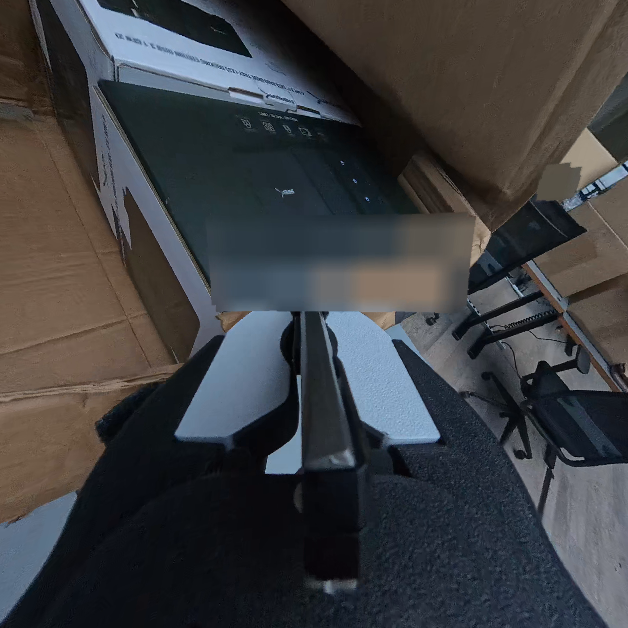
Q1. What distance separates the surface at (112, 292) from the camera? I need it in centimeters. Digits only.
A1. 35.8

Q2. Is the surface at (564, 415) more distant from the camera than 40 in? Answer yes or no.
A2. Yes

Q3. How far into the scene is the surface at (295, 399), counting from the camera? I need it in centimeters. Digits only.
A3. 7.4

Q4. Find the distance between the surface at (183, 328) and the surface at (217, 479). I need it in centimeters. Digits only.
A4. 23.4

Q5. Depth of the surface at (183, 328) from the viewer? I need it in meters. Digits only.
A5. 0.257

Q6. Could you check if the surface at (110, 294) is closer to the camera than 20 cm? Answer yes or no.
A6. No

